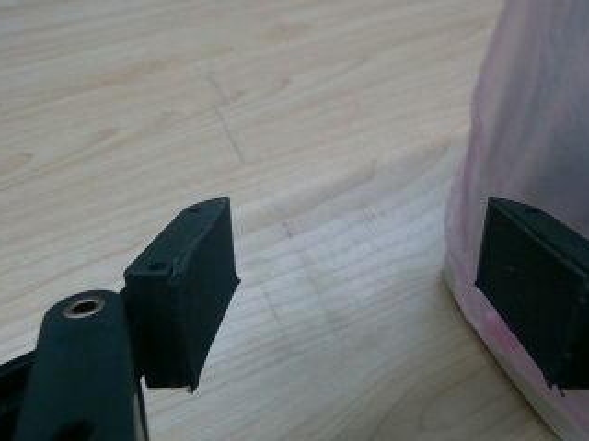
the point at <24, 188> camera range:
23 centimeters
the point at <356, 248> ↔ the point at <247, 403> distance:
8 centimeters
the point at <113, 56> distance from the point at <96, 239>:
17 centimeters
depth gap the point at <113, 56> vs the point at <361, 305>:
13 centimeters
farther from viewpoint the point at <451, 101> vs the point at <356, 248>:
The point at <451, 101>
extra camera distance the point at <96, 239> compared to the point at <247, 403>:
5 centimeters
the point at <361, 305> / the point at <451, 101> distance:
16 centimeters
